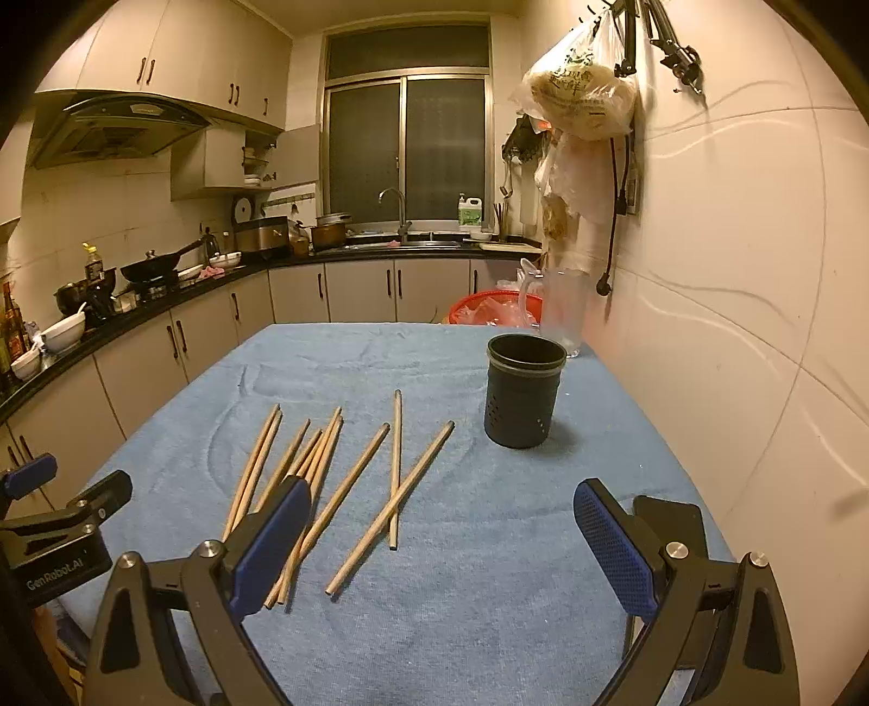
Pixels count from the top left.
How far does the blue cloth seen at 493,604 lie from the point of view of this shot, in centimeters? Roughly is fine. 19 cm
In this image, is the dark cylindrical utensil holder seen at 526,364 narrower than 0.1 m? Yes
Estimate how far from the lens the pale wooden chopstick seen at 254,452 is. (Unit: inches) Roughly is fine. 12 in
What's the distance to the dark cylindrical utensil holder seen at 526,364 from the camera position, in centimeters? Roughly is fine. 30 cm
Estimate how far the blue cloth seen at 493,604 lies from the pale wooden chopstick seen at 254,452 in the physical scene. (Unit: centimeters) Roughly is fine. 28 cm
